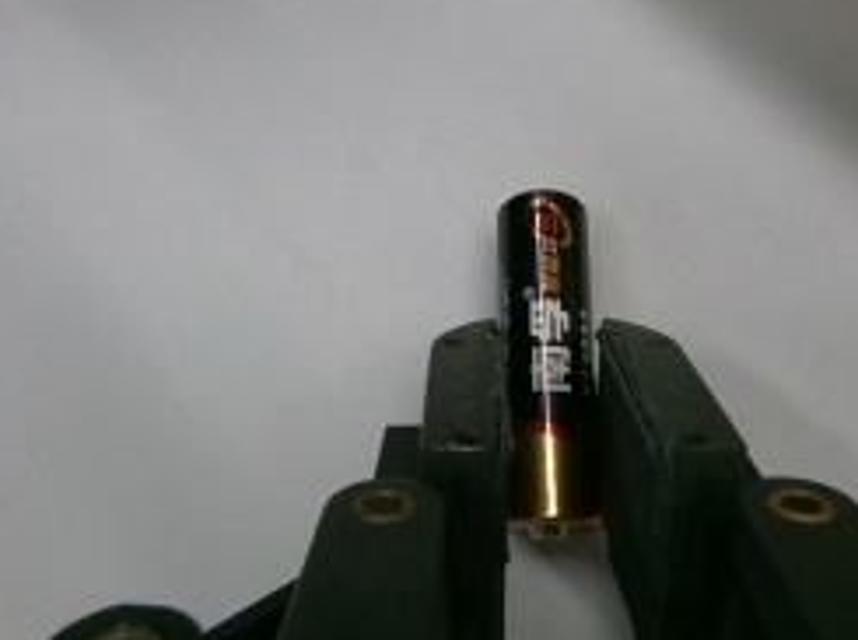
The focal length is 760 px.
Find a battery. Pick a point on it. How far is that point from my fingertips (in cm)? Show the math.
Where the fingertips would meet: pixel (545, 383), depth ≈ 11.2 cm
Battery: pixel (541, 218), depth ≈ 9.9 cm
Forward = object depth - fingertip depth = 9.9 - 11.2 = -1.3 cm
Right of the fingertips ≈ -0.2 cm
Down from the fingertips ≈ -2.2 cm
Distance = √(forward² + right² + down²) = √((-1.3)² + (-0.2)² + (-2.2)²) = 2.6 cm
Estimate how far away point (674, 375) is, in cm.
8.0
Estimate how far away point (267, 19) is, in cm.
14.6
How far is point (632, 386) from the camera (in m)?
0.080
